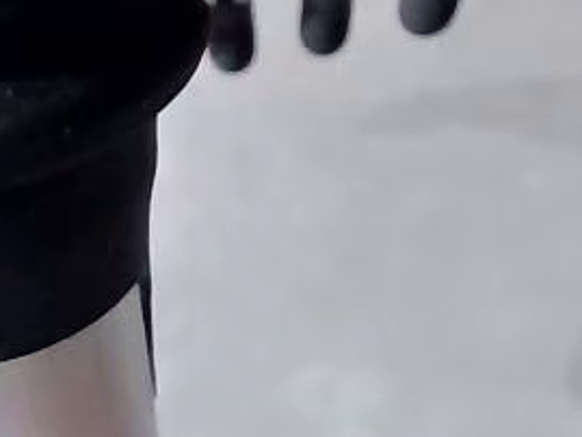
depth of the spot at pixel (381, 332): 23.9 cm
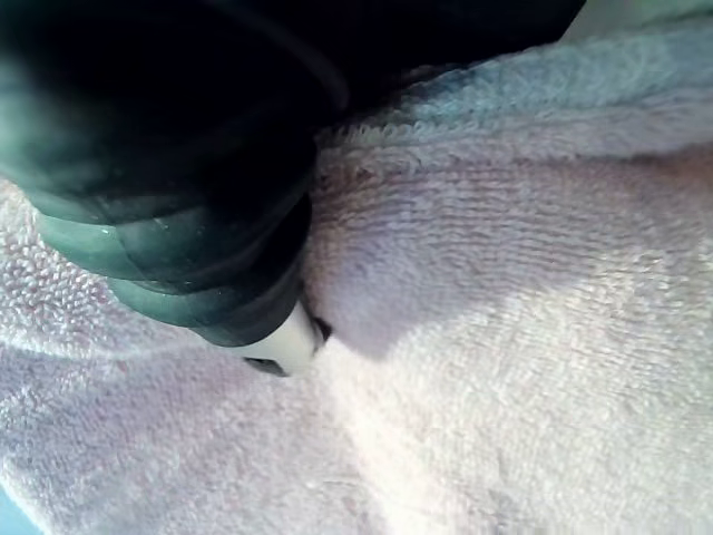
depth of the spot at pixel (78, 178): 4.6 cm
